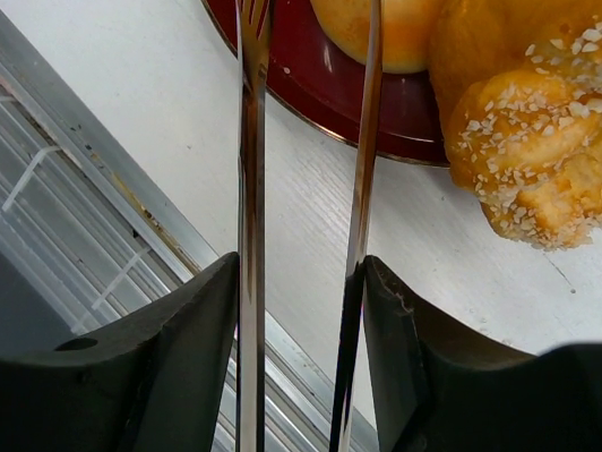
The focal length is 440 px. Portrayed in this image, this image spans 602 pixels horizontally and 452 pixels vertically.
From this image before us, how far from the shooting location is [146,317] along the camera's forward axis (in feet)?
0.303

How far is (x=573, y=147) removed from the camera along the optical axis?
127 millimetres

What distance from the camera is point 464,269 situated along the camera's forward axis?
0.846 ft

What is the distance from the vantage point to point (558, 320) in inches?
9.85

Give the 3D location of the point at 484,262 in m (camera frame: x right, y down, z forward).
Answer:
(0.107, 0.021, 0.254)

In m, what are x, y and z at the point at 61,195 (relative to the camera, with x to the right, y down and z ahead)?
(-0.175, -0.023, 0.329)

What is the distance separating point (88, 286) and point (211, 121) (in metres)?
0.161

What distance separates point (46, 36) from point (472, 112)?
290 mm

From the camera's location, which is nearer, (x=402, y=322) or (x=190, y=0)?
(x=402, y=322)

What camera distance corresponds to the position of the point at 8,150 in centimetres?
32.9

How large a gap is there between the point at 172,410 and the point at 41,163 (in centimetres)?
30.4

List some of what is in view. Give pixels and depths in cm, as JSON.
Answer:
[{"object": "seeded roll", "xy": [568, 129], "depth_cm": 12.3}]

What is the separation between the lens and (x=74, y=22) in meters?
0.288

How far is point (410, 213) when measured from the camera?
25.9 centimetres

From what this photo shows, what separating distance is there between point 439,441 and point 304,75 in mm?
224

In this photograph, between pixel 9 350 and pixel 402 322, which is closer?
pixel 402 322

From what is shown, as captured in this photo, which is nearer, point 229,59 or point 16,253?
point 229,59

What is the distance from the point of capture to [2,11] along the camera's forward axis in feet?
0.979
